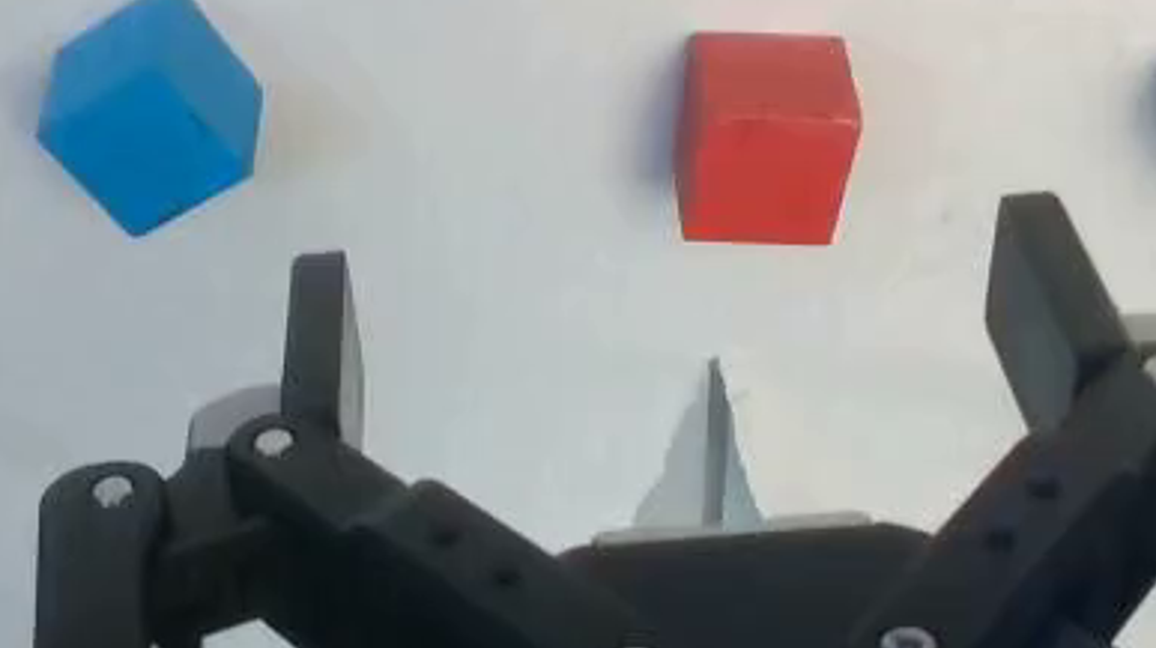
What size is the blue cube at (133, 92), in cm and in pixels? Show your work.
True size: about 6.7 cm
Endpoints: (88, 35), (214, 194)
Size in the image = sqrt((214 - 88)^2 + (194 - 35)^2) = 203 px
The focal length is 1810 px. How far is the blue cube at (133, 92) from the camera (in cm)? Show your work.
Depth = focal length * true size / size in the image = 1810 * 6.7 / 203 = 59.7 cm
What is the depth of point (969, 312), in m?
0.679
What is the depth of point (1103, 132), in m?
0.624
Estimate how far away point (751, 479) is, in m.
0.727
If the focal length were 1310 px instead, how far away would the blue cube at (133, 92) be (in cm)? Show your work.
Depth = focal length * true size / size in the image = 1310 * 6.7 / 203 = 43.2 cm
